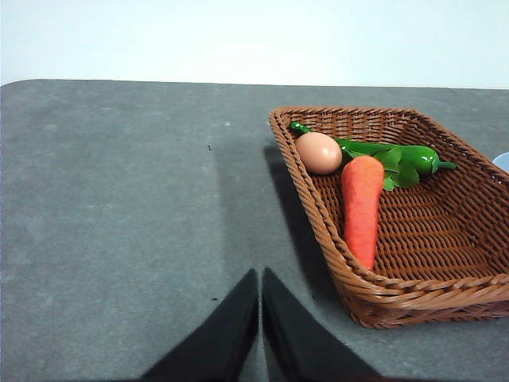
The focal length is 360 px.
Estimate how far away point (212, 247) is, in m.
0.32
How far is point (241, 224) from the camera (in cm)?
34.8
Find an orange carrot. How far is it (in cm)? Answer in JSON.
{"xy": [363, 206], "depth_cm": 30.6}
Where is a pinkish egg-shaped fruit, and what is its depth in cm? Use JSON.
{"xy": [320, 152], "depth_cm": 38.9}
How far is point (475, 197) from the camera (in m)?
0.34
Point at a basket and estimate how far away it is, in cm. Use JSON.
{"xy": [445, 263], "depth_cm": 30.0}
